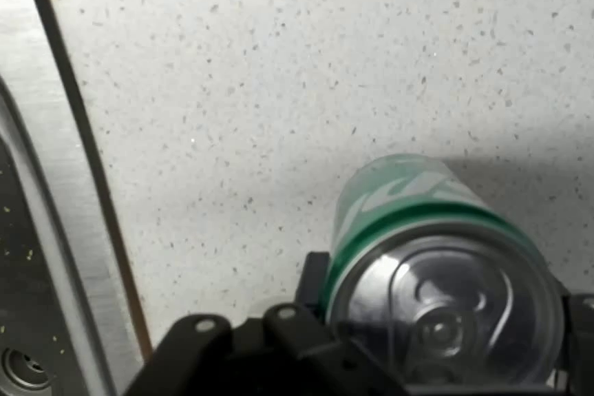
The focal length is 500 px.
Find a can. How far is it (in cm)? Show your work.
Position in the image: (442, 294)
Opposite edges: (329, 269), (548, 269)
Size in pixels = 548 - 329 = 219 px
Physical size ≈ 5.3 cm
Depth = focal length × physical size / size in pixels = 500 × 5.3 / 219 = 12.1 cm
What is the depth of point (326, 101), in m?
0.245
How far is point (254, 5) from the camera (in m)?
0.232
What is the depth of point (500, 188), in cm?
25.4
